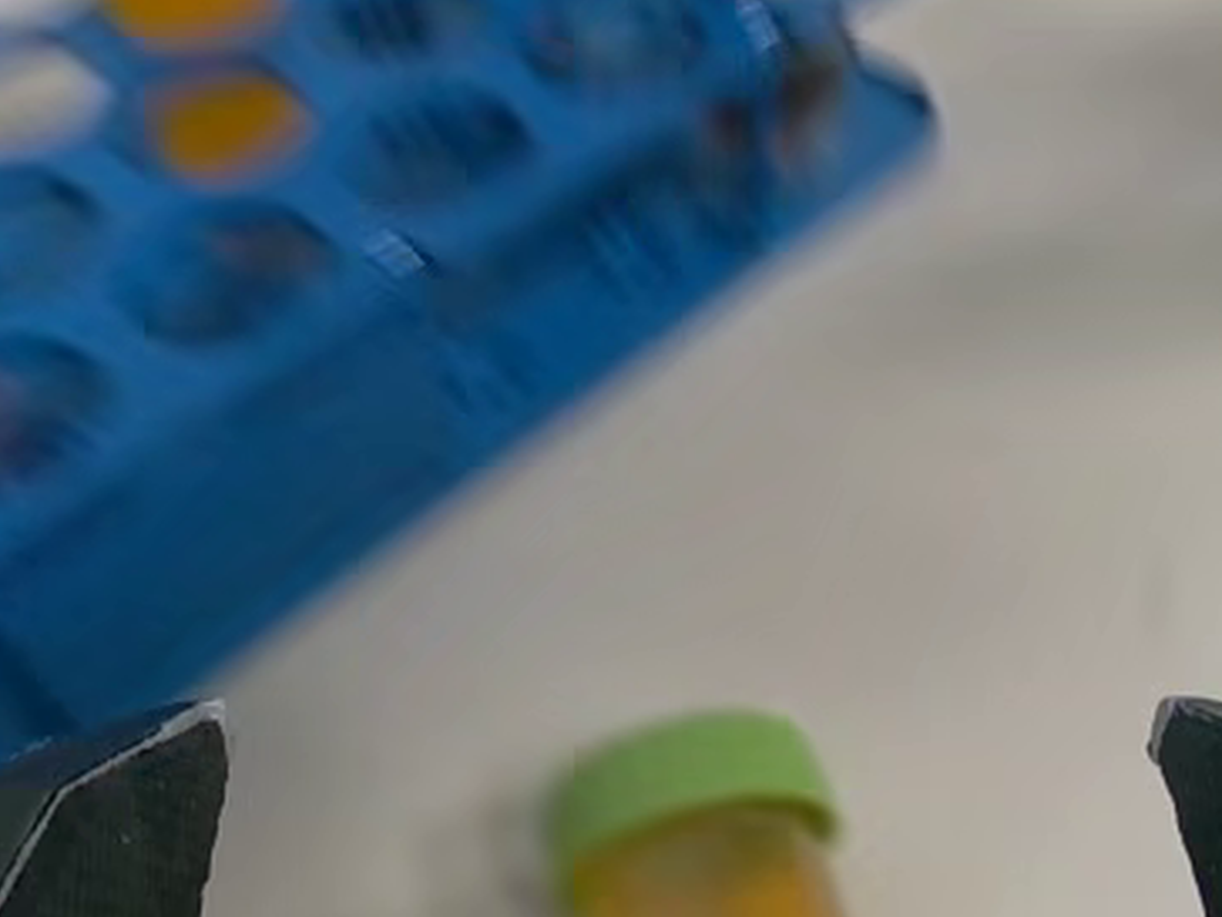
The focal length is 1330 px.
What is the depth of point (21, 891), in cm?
6.8
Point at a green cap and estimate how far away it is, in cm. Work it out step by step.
Position in the image: (696, 777)
Opposite edges: (552, 811), (821, 766)
Size in the image = √((821 - 552)² + (811 - 766)²) = 273 px
Real size ≈ 3.3 cm
Distance = focal length · real size / size in the image = 1330 · 3.3 / 273 = 16.1 cm
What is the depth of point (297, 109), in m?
0.210
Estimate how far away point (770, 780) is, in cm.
15.2
